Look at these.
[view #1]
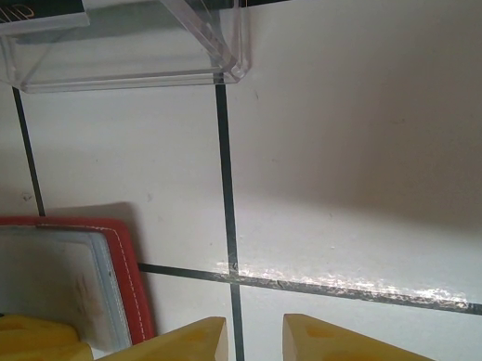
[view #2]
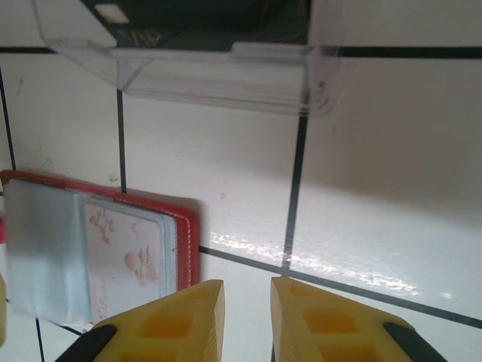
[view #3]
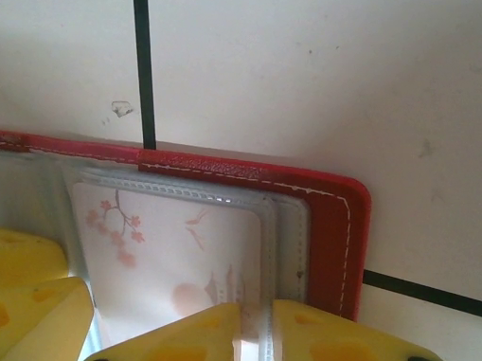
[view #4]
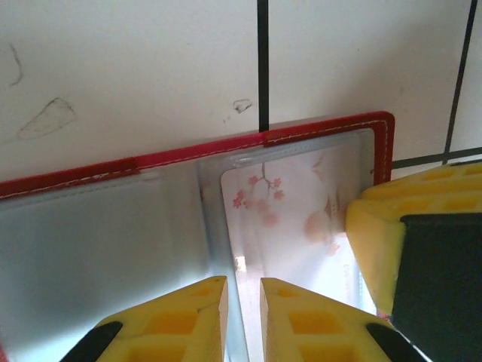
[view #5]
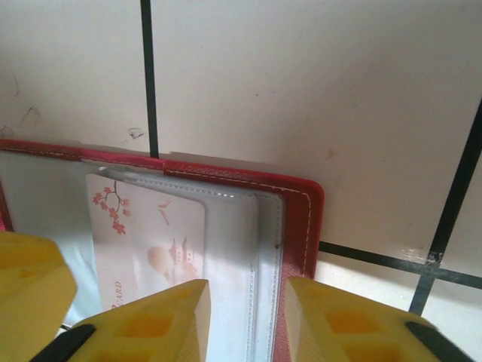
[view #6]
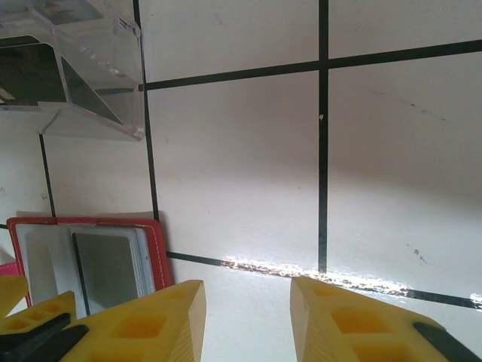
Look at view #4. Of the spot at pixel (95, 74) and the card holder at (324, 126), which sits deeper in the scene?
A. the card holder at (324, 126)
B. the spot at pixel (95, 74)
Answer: A. the card holder at (324, 126)
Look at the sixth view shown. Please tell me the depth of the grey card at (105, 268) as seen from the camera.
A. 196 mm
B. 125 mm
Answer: A. 196 mm
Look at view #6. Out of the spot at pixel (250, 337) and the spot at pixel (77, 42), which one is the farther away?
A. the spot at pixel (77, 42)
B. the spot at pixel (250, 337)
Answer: B. the spot at pixel (250, 337)
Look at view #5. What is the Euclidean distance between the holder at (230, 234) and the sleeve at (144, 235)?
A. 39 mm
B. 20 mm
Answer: A. 39 mm
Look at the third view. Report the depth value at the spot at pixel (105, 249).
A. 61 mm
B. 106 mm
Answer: B. 106 mm
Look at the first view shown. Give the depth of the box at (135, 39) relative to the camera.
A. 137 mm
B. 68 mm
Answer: A. 137 mm
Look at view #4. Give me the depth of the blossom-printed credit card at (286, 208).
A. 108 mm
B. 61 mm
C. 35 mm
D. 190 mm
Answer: A. 108 mm
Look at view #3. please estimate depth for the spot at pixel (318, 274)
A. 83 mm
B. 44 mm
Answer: A. 83 mm
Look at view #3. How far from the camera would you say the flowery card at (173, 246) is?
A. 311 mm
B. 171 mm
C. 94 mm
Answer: C. 94 mm
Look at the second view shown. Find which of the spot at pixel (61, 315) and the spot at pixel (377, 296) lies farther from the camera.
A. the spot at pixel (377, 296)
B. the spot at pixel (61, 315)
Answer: B. the spot at pixel (61, 315)
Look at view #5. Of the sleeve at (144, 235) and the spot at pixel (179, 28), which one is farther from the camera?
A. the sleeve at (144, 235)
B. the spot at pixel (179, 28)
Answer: A. the sleeve at (144, 235)
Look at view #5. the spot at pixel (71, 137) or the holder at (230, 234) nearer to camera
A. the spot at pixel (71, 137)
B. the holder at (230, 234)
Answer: B. the holder at (230, 234)
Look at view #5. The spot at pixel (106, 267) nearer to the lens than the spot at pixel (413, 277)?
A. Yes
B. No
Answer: B. No
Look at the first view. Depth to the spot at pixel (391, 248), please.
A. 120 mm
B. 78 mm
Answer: A. 120 mm
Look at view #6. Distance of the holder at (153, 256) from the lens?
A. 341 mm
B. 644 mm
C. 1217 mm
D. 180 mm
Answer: D. 180 mm
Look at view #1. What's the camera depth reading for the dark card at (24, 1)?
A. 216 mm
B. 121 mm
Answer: B. 121 mm
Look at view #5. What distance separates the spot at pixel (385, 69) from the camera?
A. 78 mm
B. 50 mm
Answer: A. 78 mm
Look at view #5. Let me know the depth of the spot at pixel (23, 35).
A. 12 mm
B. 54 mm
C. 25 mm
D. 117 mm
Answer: D. 117 mm
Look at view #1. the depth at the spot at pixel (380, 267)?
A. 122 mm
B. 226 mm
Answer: A. 122 mm
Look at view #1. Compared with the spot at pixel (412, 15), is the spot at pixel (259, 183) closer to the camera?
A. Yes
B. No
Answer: B. No
